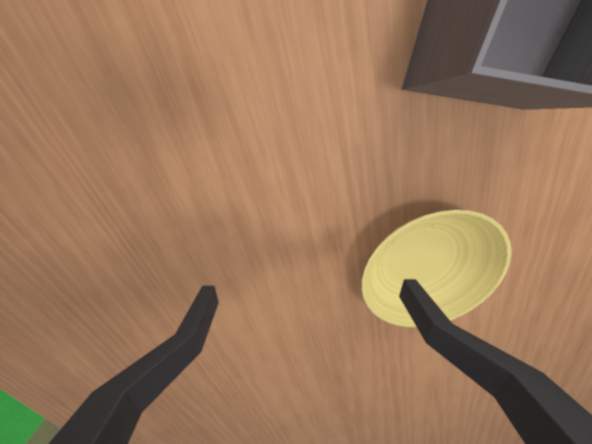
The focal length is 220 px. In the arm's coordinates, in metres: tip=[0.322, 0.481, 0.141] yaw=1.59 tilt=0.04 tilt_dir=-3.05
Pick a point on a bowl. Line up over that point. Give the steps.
Bowl: pixel (438, 263)
Going straight down, the gripper lands at: (301, 224)
Error right in the image ≈ 0.144 m
Error up in the image ≈ -0.048 m
Image right, in the arm's axes = (cos(yaw), sin(yaw)) = (cos(1.59), sin(1.59)) = (-0.019, 1.000)
Image up, in the arm's axes = (-sin(yaw), cos(yaw)) = (-1.000, -0.019)
Move = error right × image right + error up × image up = 0.144 × (-0.019, 1.000) + (-0.048) × (-1.000, -0.019) = (0.045, 0.145) m
Goal = tip + move = (0.322, 0.481) + (0.045, 0.145) = (0.367, 0.626) m
Length of the move = √(0.045² + 0.145²) = 0.152 m
Lined up before the move (within 0.02 m)? 0.152 ≥ 0.02, so no
